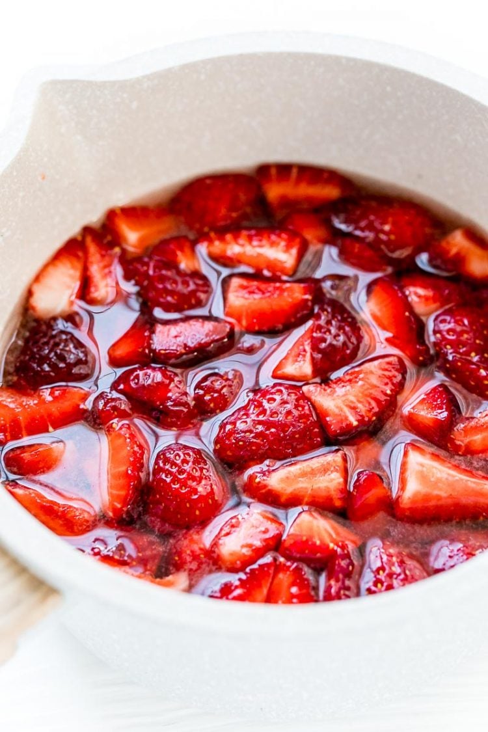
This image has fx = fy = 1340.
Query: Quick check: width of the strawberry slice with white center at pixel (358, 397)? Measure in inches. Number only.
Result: 0.7
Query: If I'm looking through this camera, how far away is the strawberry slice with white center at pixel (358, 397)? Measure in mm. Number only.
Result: 368
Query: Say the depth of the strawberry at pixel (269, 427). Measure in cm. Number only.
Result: 35.9
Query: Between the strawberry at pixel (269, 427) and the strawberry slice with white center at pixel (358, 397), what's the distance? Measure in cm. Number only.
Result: 2.7
